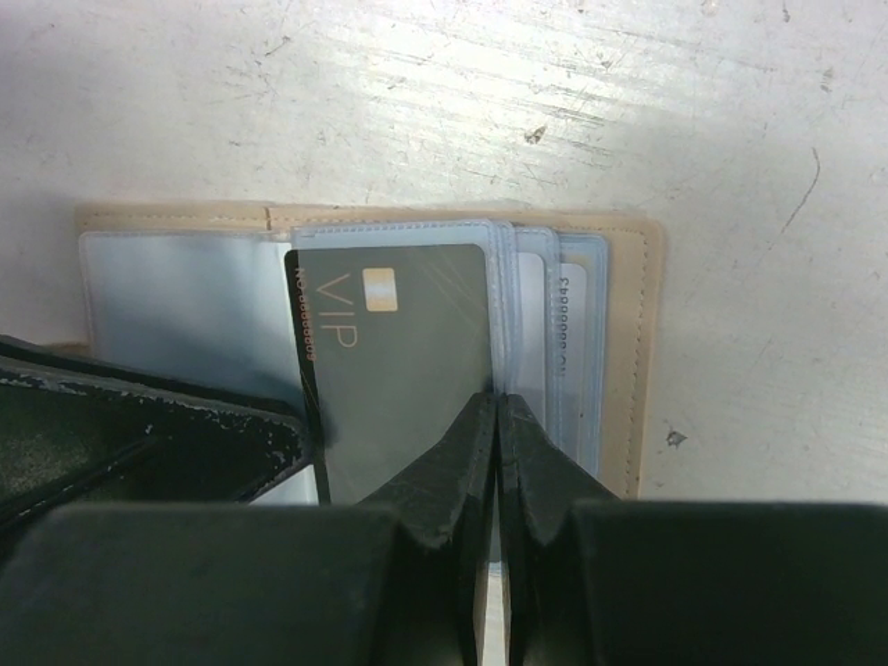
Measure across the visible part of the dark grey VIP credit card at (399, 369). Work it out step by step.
Physical span ≈ 5.2 cm
Opposite edges: (303, 377), (490, 362)
Span in pixels = √((490 - 303)² + (377 - 362)²) = 188 px
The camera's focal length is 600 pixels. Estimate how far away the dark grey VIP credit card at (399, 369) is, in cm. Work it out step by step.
Distance from the camera = focal length · physical span / span in pixels = 600 · 5.2 / 188 = 16.6 cm
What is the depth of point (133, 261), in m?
0.167
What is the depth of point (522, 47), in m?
0.142
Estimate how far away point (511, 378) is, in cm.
15.4
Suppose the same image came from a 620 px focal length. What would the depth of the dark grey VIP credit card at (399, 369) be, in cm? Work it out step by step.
Distance from the camera = focal length · physical span / span in pixels = 620 · 5.2 / 188 = 17.1 cm
